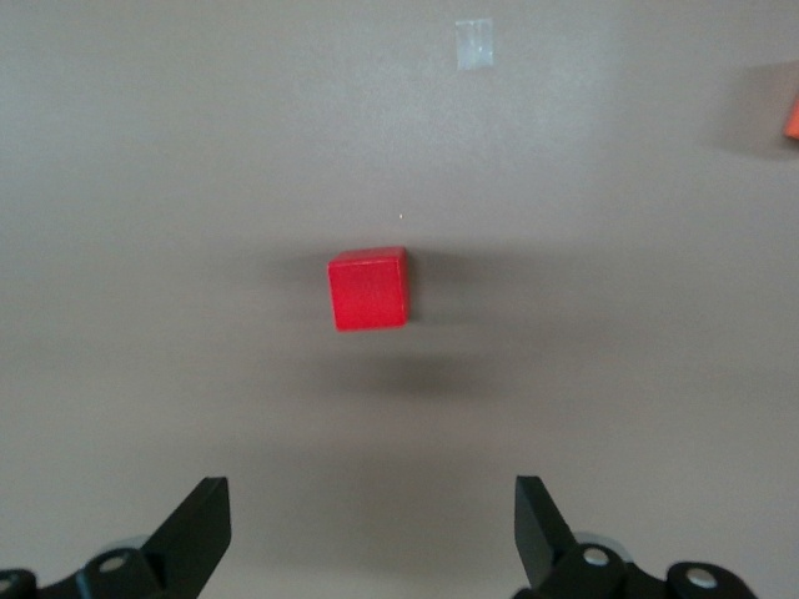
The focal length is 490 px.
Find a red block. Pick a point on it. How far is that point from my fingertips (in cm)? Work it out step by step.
Where the fingertips would meet: at (372, 487), depth ~ 16.4 cm
Red block: at (370, 296), depth ~ 32.6 cm
Ahead = object depth - fingertip depth = 32.6 - 16.4 = 16.2 cm
Right of the fingertips ~ -1.2 cm
Down from the fingertips ~ -6.8 cm
Straight-line distance = sqrt(ahead**2 + right**2 + down**2) = sqrt(16.2**2 + (-1.2)**2 + (-6.8)**2) = 17.6 cm
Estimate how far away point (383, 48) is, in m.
0.33
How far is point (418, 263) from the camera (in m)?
0.37
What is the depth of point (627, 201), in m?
0.35
